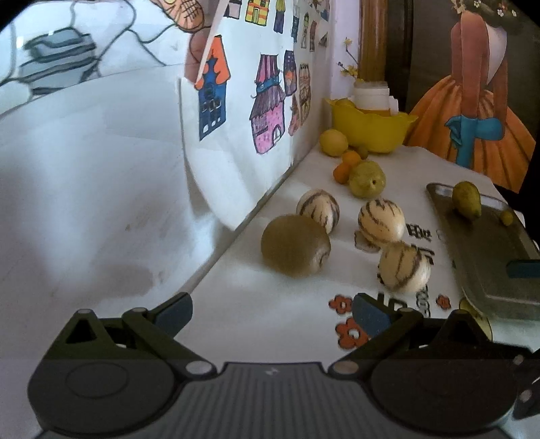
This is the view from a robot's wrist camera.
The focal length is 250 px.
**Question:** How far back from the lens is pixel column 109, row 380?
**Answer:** It's roughly 4.5 cm from the lens.

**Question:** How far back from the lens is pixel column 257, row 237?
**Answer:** It's roughly 26.4 cm from the lens.

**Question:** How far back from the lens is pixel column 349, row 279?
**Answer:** It's roughly 22.4 cm from the lens.

